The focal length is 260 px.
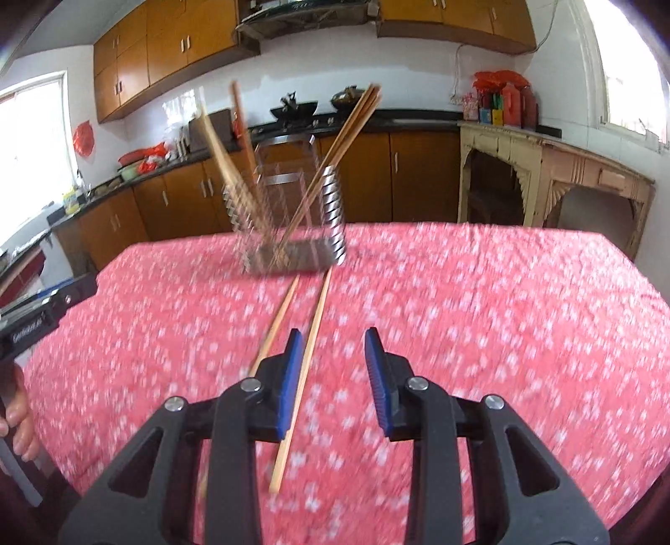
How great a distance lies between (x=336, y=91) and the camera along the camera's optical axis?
148.2cm

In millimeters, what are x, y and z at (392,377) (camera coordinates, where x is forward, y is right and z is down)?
(83, 21, 36)

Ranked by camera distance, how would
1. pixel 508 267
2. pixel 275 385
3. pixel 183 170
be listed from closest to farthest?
pixel 275 385
pixel 508 267
pixel 183 170

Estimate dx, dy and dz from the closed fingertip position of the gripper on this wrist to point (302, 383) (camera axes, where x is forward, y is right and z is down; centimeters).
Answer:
(6.6, -2.7, 5.3)

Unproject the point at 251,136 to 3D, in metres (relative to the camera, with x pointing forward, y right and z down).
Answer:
(1.521, -0.564, -0.940)

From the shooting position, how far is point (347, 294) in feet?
0.94

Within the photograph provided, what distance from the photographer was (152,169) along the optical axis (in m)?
1.58

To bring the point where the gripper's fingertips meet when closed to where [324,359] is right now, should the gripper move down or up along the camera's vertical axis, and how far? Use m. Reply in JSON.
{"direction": "down", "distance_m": 0.038}

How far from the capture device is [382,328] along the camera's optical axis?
0.786 feet

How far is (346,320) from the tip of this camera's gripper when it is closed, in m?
0.13

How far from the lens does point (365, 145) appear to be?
1215 mm

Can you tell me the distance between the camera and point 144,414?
0.540 ft

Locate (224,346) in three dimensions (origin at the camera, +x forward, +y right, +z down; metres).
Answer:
(0.237, -0.111, 0.074)

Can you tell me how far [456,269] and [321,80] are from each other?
5.846 feet

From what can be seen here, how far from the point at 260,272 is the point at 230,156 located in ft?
4.19

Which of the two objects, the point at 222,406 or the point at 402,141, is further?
the point at 402,141

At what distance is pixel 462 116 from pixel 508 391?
6.423 ft

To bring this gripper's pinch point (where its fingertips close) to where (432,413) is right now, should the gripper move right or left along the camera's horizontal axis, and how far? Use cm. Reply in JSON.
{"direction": "right", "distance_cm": 2.7}

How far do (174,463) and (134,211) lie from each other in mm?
2130

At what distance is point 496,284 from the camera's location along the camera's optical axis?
27.0 centimetres

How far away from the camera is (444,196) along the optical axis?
1.33 m

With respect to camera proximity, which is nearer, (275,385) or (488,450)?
(488,450)

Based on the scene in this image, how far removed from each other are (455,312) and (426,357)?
0.227ft

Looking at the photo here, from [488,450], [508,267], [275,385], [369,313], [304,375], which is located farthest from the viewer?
[508,267]

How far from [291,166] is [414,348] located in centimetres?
26.5

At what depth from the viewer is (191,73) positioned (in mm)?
1261
